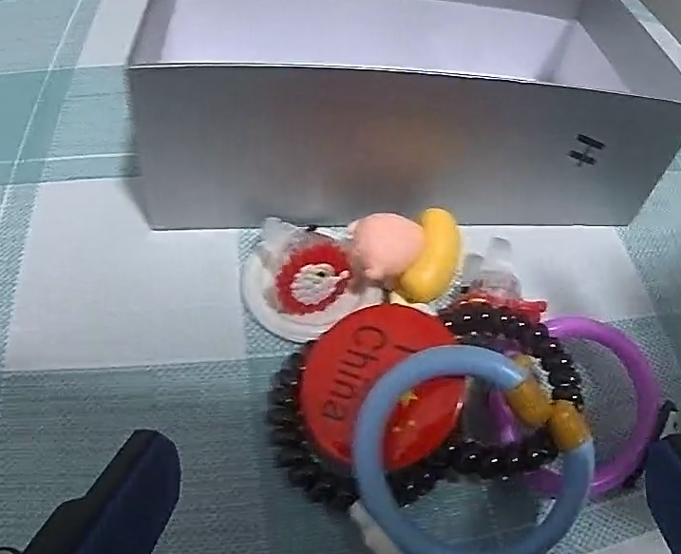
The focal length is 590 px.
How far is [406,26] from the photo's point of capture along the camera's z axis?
0.773 ft

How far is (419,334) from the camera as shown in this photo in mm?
145

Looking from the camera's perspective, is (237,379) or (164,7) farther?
(164,7)

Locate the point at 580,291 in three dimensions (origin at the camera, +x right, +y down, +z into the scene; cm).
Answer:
(8.3, 0.5, 19.1)

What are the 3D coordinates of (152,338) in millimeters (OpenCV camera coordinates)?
(-55, 18, 163)

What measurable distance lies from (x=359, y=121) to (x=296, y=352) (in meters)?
0.066

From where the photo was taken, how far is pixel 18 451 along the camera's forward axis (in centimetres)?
13.7

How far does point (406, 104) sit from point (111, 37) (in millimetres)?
172

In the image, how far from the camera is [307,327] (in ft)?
0.552

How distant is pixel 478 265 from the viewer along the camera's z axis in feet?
0.628

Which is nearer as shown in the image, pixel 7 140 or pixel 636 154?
pixel 636 154

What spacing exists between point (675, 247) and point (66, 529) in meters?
0.229

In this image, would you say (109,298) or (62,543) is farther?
(109,298)

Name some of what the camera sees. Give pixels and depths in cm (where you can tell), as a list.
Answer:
- black bead bracelet (507, 334)
- checked tablecloth (32, 300): 16.4 cm
- purple ring (631, 395)

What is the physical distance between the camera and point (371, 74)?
0.480ft

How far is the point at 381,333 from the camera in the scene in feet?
0.486

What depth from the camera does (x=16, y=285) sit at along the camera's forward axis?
0.544ft

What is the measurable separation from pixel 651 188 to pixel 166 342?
177 millimetres
